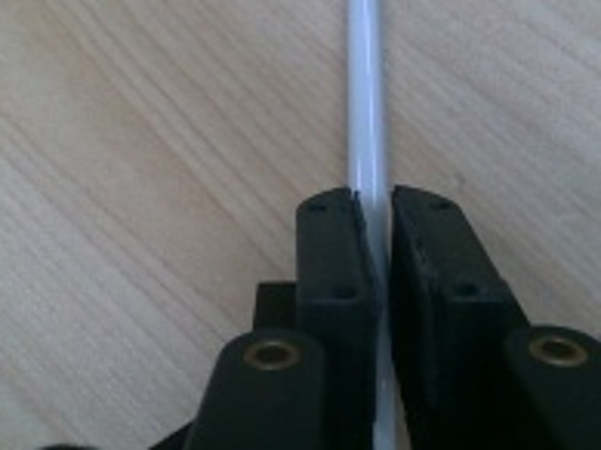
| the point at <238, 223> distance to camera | 11.4 cm |
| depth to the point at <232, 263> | 11.3 cm |
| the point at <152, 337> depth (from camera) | 11.3 cm |
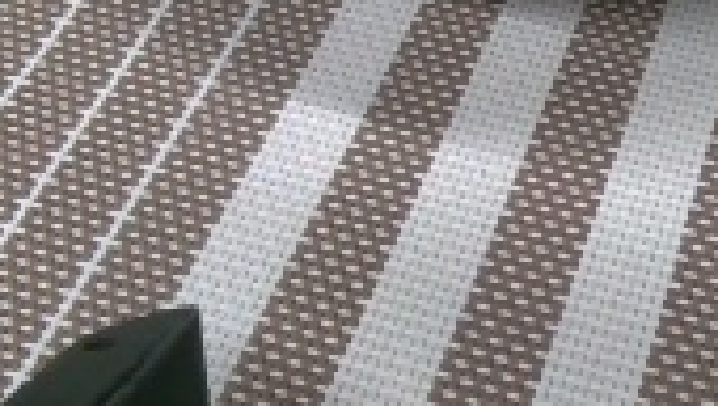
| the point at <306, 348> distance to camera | 11.0 cm |
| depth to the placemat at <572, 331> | 10.6 cm |
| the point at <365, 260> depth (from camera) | 11.5 cm |
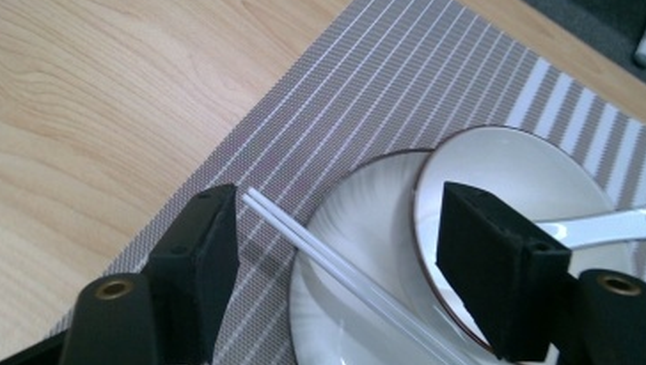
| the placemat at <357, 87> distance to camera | 27.8 cm |
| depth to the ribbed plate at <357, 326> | 21.2 cm |
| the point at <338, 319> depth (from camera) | 21.1 cm |
